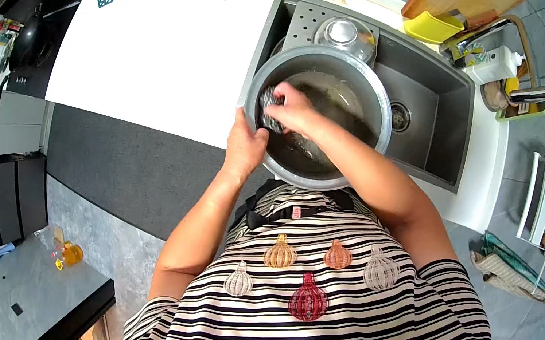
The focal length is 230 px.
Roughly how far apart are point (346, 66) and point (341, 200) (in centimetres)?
27.7

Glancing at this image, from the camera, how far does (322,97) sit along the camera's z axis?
0.512 meters

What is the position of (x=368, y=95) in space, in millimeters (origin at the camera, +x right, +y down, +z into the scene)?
(202, -156, 424)

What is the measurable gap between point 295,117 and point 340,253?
221 millimetres

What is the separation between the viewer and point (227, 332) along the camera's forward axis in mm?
165

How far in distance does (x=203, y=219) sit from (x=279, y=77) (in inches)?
12.66

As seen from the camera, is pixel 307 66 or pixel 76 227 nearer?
pixel 307 66

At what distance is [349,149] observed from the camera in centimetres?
32.3

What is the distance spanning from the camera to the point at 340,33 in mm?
449

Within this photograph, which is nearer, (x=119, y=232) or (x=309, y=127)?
(x=309, y=127)

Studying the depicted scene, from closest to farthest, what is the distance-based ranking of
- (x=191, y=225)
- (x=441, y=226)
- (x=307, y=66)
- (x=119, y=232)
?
1. (x=441, y=226)
2. (x=191, y=225)
3. (x=307, y=66)
4. (x=119, y=232)

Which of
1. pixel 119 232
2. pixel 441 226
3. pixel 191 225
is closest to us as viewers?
pixel 441 226

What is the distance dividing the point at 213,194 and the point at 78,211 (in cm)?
209.3

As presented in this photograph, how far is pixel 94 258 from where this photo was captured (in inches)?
60.24

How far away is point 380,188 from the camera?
0.974 ft

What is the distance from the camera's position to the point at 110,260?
5.007ft

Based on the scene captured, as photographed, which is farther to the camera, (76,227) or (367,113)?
(76,227)

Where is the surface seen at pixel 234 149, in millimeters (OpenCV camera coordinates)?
(-62, -34, 366)

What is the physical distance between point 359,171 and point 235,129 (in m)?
0.215

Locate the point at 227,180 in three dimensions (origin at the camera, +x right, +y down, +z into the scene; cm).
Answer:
(-7.1, 1.7, 34.8)

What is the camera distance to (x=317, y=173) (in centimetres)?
48.4

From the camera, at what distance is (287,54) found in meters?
0.386

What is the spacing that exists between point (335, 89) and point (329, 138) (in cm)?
22.0
